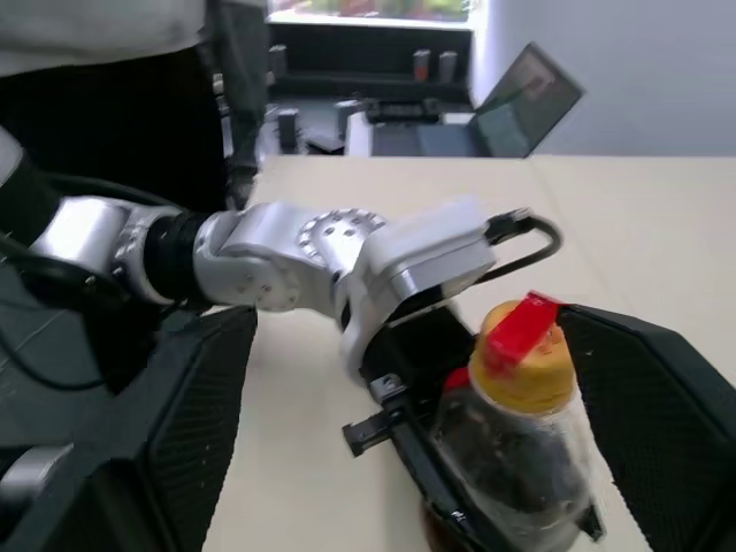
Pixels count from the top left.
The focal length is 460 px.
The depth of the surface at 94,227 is 28cm.
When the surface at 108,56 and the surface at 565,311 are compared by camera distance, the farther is the surface at 108,56.
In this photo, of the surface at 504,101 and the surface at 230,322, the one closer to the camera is the surface at 230,322.
